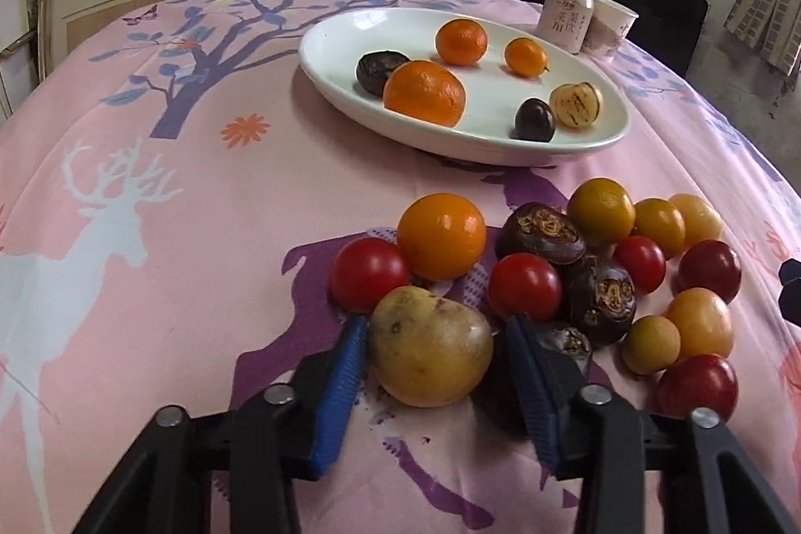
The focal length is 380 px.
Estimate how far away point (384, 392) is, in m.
0.13
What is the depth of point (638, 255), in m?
0.17
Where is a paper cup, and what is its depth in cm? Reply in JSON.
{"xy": [614, 20], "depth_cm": 40.4}
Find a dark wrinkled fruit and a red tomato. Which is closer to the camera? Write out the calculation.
Dark wrinkled fruit: at (374, 66), depth ≈ 23.5 cm
Red tomato: at (368, 270), depth ≈ 13.6 cm
Depths: 13.6 < 23.5
Closer to the camera: red tomato
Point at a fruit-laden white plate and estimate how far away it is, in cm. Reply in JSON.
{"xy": [330, 50], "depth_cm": 26.1}
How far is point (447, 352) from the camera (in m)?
0.11
